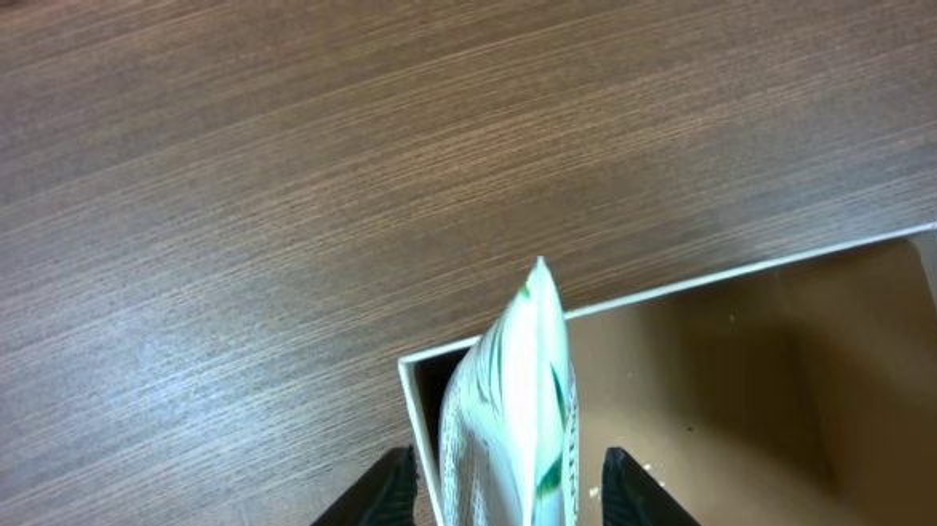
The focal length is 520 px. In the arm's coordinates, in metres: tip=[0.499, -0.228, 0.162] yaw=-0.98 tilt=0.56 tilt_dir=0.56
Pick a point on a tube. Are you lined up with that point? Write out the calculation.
Tube: at (512, 398)
Going straight down, the gripper lands at: (507, 472)
Gap right in the image: about 0.001 m
Gap up in the image: about 0.015 m
Image right, in the arm's axes = (cos(yaw), sin(yaw)) = (cos(-0.98), sin(-0.98)) = (0.557, -0.830)
Image up, in the arm's axes = (-sin(yaw), cos(yaw)) = (0.830, 0.557)
Move = gap right * image right + gap up * image up = 0.001 * (0.557, -0.830) + 0.015 * (0.830, 0.557) = (0.013, 0.008) m
New position = tip + move = (0.499, -0.228) + (0.013, 0.008) = (0.512, -0.220) m
Length of the move = sqrt(0.013^2 + 0.008^2) = 0.015 m
Lined up (within 0.02 m)? 0.015 < 0.02, so yes
